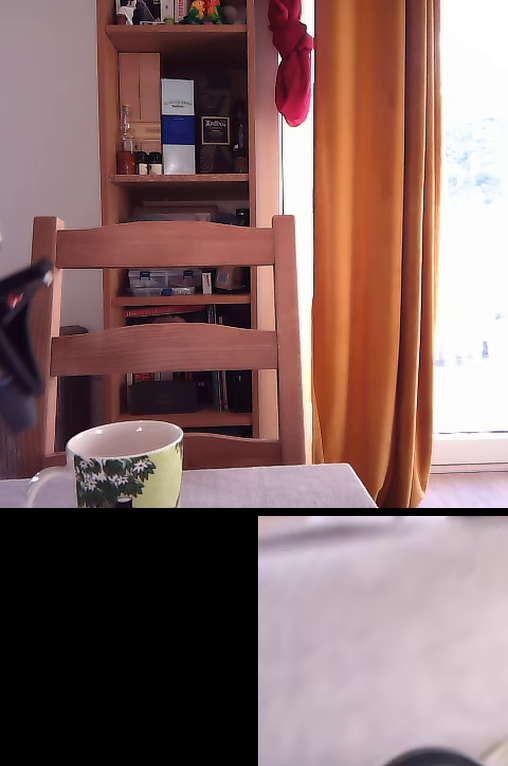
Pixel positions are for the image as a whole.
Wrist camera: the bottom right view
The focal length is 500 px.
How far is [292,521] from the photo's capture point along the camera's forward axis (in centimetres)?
21.2

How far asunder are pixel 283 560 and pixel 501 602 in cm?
10.1

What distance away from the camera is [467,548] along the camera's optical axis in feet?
0.766

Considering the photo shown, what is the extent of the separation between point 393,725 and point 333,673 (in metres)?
0.035

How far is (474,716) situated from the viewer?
0.227m

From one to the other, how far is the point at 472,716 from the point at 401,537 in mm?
87

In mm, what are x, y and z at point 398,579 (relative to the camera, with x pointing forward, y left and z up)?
(221, -7, 27)

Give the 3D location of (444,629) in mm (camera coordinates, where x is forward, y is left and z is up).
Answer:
(226, -28, 5)

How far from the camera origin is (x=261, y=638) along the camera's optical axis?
202 mm

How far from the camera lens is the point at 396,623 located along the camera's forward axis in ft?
0.719

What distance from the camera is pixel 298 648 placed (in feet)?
0.677

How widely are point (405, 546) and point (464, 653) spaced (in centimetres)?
5.5

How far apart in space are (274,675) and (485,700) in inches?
3.78

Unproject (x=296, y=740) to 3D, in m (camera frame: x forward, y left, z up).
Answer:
(0.203, 0.035, -0.040)

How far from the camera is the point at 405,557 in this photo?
8.77 inches

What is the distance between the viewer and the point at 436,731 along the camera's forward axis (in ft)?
0.727

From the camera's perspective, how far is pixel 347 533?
0.217 metres

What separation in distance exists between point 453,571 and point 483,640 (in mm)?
35
